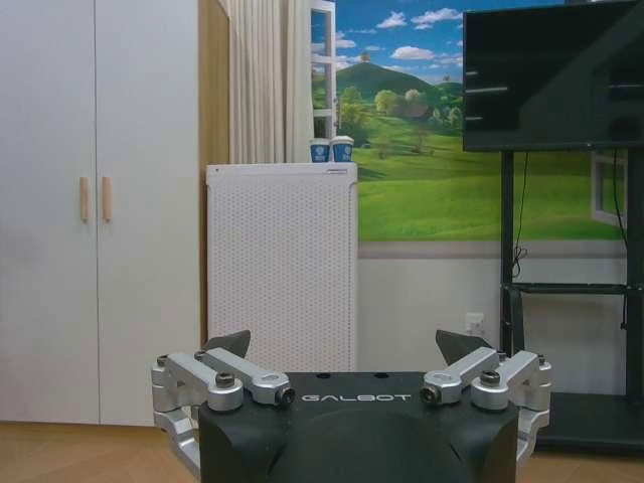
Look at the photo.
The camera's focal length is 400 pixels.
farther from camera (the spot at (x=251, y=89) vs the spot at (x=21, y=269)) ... the spot at (x=251, y=89)
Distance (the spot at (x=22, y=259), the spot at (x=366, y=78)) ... 165 centimetres
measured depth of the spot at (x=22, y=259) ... 152 centimetres
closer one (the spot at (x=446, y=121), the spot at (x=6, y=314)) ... the spot at (x=6, y=314)
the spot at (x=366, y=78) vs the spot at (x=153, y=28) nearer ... the spot at (x=153, y=28)
